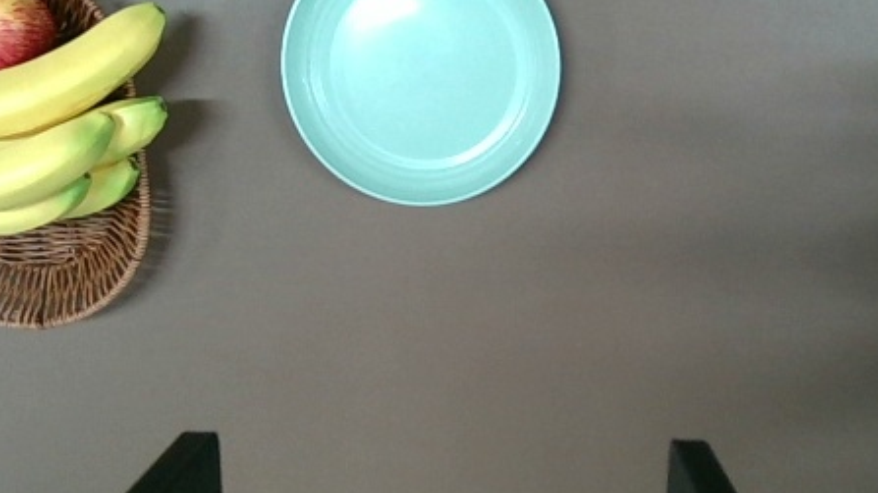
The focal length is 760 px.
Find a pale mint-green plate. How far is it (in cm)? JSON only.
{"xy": [423, 63], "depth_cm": 55.8}
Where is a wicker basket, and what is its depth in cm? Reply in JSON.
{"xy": [28, 275], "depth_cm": 58.8}
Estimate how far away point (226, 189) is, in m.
0.584
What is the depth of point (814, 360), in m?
0.618
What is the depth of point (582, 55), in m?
0.563
